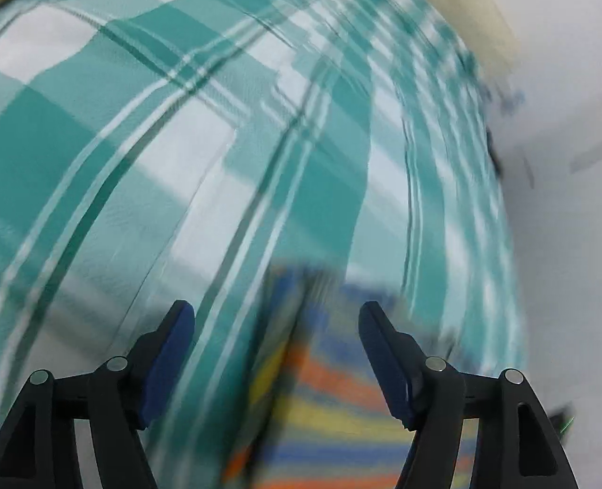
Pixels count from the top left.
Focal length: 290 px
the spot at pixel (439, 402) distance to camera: 0.060 meters
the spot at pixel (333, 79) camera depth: 0.301 meters
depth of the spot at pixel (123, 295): 0.110 meters
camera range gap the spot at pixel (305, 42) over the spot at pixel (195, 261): 0.154 meters
